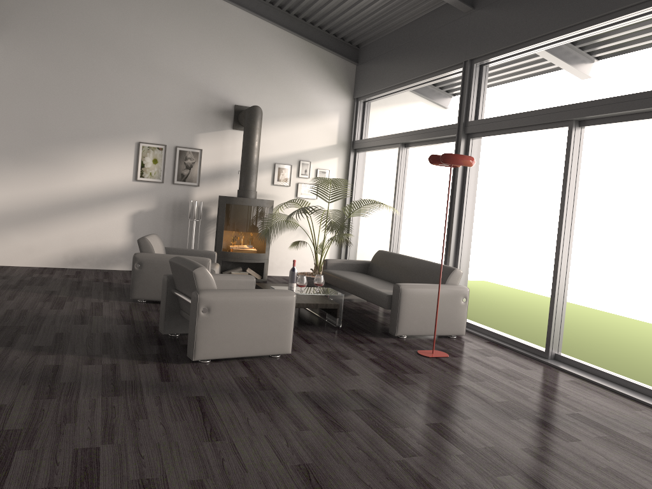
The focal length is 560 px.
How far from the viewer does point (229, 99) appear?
8.82 meters

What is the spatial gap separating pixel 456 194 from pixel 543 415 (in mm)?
3283

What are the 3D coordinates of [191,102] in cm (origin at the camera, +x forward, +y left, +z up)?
(862, 205, 183)

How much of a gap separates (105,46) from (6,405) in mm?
6302

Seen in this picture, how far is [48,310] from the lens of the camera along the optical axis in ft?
17.8

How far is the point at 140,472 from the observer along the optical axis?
2.52m

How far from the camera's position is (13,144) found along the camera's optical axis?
779 centimetres

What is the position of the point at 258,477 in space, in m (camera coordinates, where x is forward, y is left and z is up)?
(2.57, 0.31, -1.16)

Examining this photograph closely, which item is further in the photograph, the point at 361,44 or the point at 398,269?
the point at 361,44

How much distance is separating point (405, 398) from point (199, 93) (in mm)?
6291

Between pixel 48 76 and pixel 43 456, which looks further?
pixel 48 76

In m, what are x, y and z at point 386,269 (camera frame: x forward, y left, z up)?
(7.07, -0.75, -0.58)

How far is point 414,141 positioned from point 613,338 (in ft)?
11.4

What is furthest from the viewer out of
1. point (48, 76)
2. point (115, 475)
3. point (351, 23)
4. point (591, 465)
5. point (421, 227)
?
point (421, 227)

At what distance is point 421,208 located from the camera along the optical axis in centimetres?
1020

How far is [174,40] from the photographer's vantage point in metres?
8.47

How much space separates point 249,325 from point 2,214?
17.3 ft

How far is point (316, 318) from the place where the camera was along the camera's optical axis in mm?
6208

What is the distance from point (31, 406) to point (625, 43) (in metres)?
7.04

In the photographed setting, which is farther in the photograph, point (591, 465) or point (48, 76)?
point (48, 76)

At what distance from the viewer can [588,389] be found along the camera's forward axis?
14.5 feet

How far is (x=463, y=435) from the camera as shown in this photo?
328cm

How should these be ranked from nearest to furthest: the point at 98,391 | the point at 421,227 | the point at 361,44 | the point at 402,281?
the point at 98,391 < the point at 402,281 < the point at 361,44 < the point at 421,227
